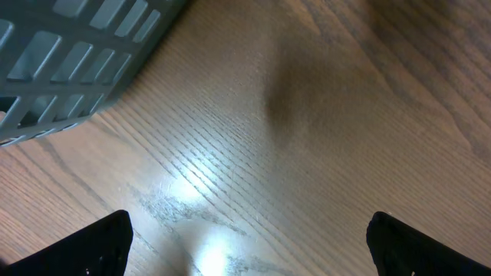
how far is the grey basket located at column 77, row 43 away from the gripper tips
12.3 cm
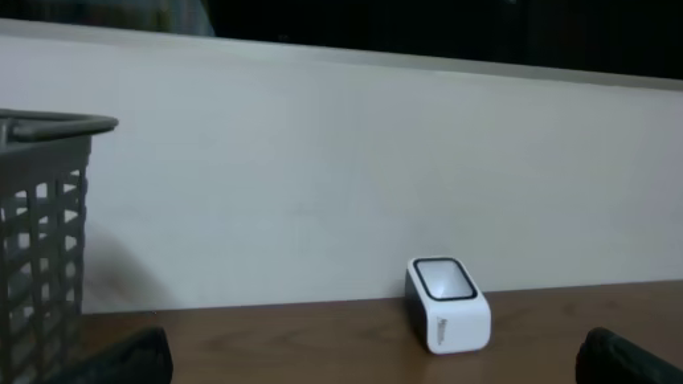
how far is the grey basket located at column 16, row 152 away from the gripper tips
23.3 cm
